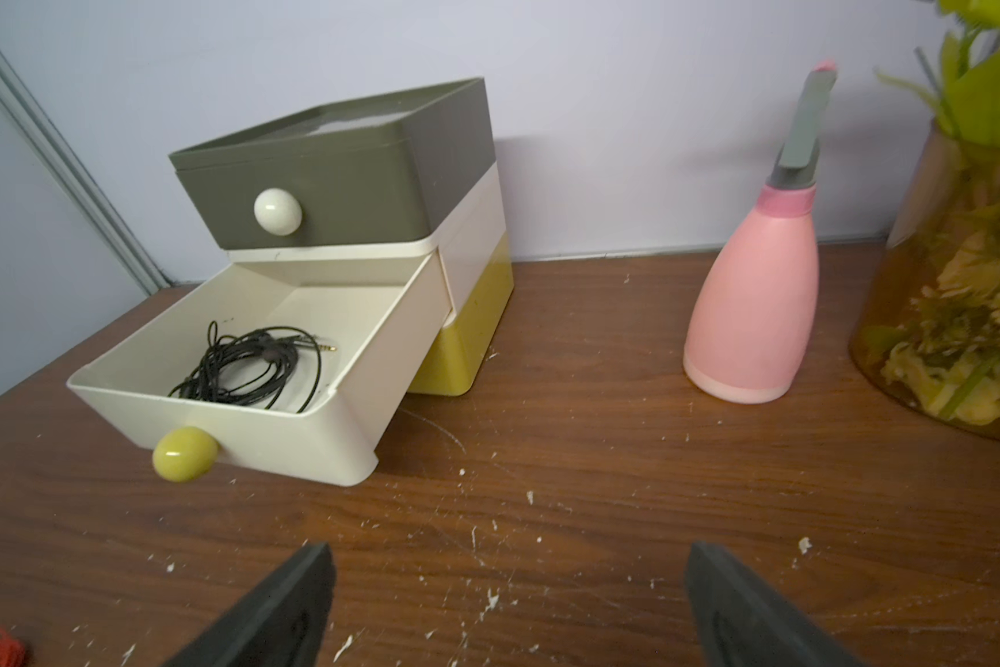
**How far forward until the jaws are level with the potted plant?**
That'd be 7.0 inches.

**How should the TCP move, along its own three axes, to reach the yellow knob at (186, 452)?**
The hand-frame displacement from the fingertips to the yellow knob at (186, 452) is 7.0 inches to the left, 2.4 inches down and 4.3 inches forward.

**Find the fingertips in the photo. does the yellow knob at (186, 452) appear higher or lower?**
The yellow knob at (186, 452) is higher in the photo.

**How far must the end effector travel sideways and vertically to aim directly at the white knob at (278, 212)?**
6.1 inches to the left and 1.8 inches up, then it's aligned.

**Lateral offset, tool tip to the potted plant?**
It's 11.8 inches to the right.

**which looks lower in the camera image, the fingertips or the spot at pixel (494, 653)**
In the camera image, the spot at pixel (494, 653) appears lower than the fingertips.

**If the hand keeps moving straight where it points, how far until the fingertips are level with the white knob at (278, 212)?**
Looks like 8.6 inches.

